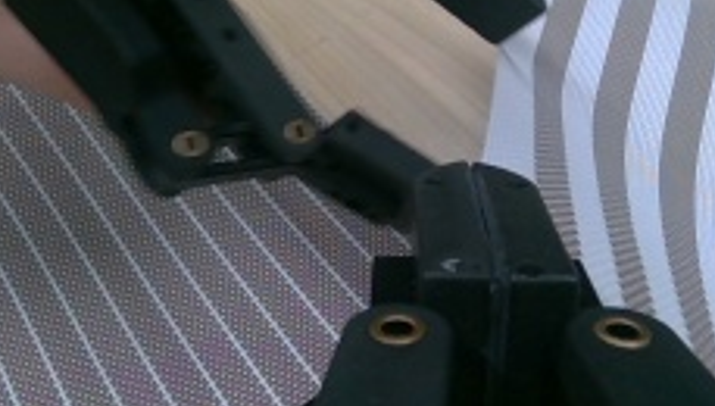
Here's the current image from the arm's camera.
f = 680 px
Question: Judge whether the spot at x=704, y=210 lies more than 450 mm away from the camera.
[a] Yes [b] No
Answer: [b] No

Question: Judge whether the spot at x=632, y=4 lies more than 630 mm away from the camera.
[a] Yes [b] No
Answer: [b] No

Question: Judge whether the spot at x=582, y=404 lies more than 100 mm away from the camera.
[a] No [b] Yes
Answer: [a] No

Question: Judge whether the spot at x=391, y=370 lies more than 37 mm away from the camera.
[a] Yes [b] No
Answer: [a] Yes

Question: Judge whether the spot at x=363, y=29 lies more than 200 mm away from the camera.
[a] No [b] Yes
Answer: [b] Yes

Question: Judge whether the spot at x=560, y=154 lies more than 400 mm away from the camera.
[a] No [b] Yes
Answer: [a] No

